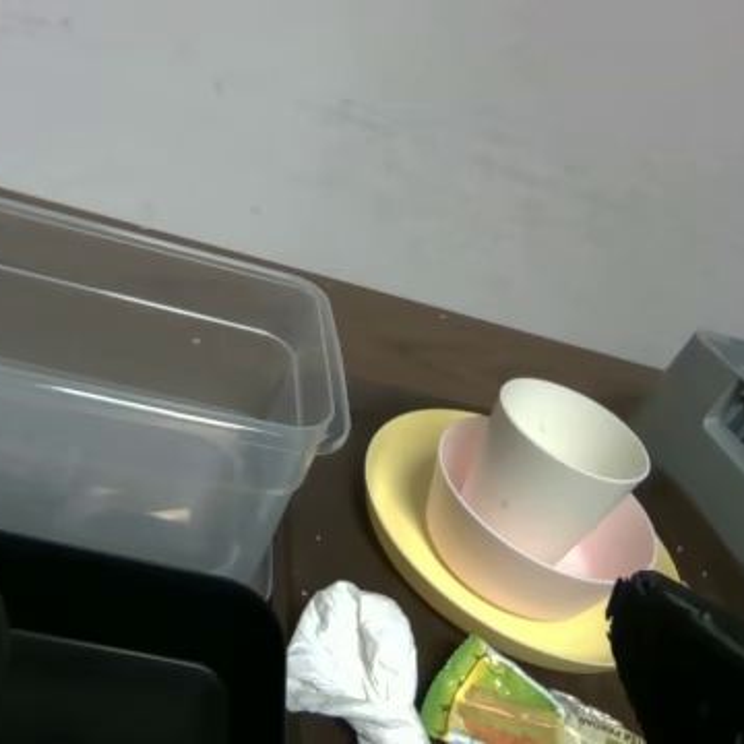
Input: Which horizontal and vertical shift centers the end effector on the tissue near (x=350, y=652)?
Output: Needs 1.8cm right and 13.3cm down to point at the tissue near (x=350, y=652).
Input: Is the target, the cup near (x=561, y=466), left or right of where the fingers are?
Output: Right, no doubt.
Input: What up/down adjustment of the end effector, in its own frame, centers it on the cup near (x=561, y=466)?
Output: The TCP, moving up or down in the end effector's frame to center on the cup near (x=561, y=466), needs to go 9.3cm down.
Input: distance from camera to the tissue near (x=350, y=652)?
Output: Approximately 25.2cm.
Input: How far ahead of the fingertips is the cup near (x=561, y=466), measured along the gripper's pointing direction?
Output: 17.5cm forward.
